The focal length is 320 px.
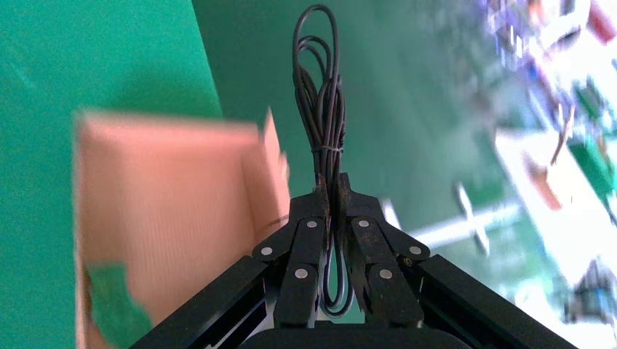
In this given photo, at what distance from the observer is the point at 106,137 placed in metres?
0.328

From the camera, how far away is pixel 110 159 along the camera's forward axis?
33.1cm

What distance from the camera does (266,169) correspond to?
0.409 metres

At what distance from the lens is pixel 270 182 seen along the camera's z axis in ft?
1.319

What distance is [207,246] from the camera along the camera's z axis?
361mm

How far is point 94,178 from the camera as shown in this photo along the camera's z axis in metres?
0.315

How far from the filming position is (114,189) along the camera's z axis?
32.3 cm

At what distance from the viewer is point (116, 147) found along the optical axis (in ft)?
1.113

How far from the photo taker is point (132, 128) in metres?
0.332

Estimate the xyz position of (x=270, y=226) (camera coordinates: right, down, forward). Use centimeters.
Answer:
(-5.0, 6.0, 39.1)

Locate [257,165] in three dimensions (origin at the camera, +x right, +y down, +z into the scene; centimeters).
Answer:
(-7.0, -1.7, 42.1)
